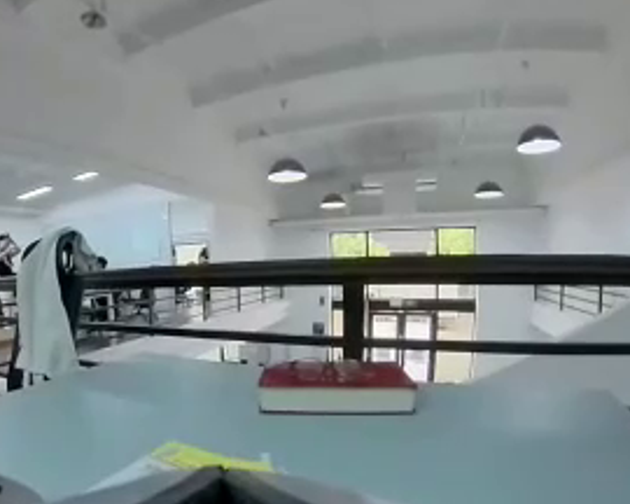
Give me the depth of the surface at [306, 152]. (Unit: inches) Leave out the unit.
250.3
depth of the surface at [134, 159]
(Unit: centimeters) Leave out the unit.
379.4
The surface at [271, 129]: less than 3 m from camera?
Nope.
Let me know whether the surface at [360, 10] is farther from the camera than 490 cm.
Nope.
